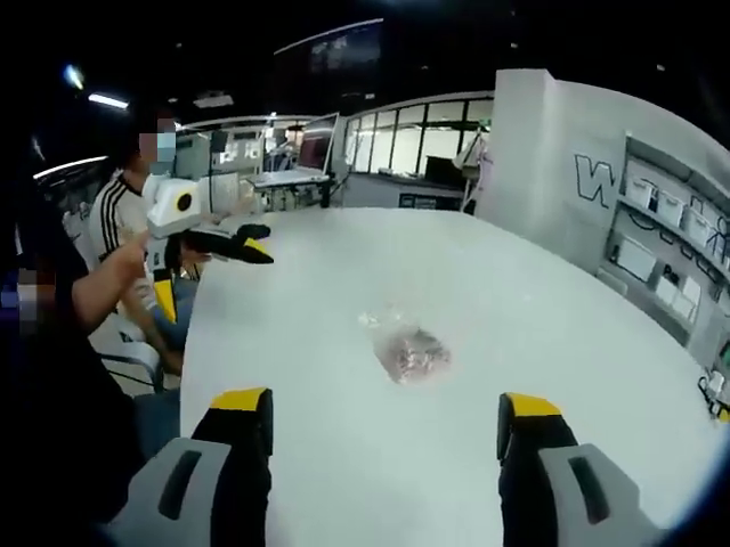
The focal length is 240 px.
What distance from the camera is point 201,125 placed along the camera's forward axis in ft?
11.285

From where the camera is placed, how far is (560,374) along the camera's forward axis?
0.831ft

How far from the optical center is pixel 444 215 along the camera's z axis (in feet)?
3.534

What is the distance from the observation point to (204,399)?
0.551ft

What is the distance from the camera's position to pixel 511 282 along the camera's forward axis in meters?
0.508

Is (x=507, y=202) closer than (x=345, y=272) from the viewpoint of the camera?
No

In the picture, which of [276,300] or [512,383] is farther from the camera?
[276,300]

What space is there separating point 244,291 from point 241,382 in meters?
0.181

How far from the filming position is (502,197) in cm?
238.7

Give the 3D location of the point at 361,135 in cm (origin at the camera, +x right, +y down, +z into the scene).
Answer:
(-45.4, -365.7, 508.4)

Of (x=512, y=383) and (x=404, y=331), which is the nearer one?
(x=512, y=383)

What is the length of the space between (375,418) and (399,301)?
20.8cm

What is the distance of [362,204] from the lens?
9.554ft

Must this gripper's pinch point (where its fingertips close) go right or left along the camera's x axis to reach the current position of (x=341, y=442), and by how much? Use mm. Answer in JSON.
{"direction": "left", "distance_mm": 43}

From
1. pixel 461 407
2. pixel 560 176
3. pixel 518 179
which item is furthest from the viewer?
pixel 518 179

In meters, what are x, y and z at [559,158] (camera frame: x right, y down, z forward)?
(1.851, -1.288, 1.705)

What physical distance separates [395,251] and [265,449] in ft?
1.739

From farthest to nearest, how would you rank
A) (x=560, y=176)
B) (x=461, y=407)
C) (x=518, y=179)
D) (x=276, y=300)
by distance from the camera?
1. (x=518, y=179)
2. (x=560, y=176)
3. (x=276, y=300)
4. (x=461, y=407)

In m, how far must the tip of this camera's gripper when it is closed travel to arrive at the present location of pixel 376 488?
0.102

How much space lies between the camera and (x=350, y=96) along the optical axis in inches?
25.15

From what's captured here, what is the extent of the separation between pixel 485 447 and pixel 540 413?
14.2 cm

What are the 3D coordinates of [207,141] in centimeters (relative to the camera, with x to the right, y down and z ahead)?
(-372.9, -307.5, 350.4)

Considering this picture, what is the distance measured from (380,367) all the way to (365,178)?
2.906 meters

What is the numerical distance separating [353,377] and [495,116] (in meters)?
3.183

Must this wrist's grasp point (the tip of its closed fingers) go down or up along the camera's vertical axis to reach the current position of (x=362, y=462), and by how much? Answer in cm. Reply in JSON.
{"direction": "down", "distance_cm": 8.8}

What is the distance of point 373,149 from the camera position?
4.953 m

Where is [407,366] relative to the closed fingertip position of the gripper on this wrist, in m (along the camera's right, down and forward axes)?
(0.019, 0.032, 0.116)
